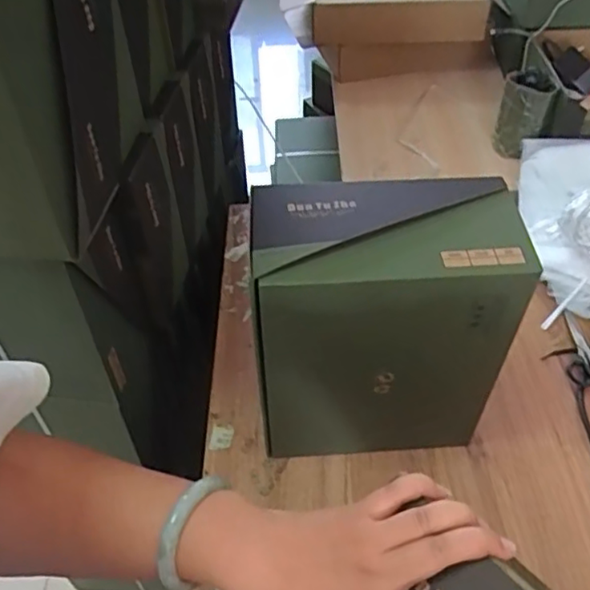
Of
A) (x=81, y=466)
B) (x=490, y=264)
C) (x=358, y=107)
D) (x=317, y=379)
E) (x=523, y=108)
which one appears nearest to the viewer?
(x=81, y=466)

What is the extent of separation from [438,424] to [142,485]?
43.8 cm

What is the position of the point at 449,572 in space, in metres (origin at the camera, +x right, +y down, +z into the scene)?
(0.091, 0.164, 0.366)

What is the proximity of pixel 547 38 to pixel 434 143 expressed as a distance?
284mm

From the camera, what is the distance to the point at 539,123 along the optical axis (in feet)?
3.668

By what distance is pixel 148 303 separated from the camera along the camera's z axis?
3.024ft

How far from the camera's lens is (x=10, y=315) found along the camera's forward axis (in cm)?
68.1

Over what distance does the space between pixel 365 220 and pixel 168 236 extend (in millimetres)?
358

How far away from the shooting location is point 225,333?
940 mm

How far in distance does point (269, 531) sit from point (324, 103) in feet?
5.127

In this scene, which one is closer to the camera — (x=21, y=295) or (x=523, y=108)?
(x=21, y=295)

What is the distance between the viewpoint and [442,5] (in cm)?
132.1

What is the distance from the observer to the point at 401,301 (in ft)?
1.815

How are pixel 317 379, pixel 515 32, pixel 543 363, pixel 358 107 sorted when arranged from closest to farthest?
1. pixel 317 379
2. pixel 543 363
3. pixel 515 32
4. pixel 358 107

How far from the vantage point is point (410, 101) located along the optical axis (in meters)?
1.320

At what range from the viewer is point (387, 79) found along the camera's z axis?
1398 mm

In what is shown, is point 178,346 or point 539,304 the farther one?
point 178,346

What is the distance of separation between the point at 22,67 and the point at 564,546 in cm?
73.4

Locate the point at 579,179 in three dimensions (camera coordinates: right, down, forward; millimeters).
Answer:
(478, -194, 1039)

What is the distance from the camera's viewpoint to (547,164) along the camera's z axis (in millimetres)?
1064

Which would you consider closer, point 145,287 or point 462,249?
point 462,249

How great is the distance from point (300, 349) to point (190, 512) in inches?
10.37

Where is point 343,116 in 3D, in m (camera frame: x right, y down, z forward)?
(0.109, -0.400, 1.388)
